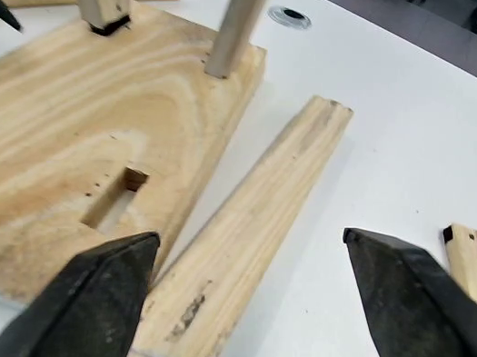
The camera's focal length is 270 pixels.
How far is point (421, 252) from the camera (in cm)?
7.0
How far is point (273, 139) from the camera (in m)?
0.205
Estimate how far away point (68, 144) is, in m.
0.143
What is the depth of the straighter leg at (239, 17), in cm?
16.4
